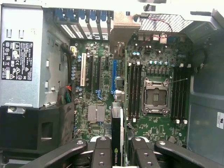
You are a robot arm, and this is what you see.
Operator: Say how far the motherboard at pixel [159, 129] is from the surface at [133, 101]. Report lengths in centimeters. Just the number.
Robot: 10.5
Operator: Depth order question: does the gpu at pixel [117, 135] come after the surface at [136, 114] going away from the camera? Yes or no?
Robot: no
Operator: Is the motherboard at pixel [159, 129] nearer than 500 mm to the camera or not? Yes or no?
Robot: yes
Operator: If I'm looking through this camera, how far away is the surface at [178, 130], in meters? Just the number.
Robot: 0.374
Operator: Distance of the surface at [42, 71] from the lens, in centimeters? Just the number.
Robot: 23.3
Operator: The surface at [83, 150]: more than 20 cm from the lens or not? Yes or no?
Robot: no
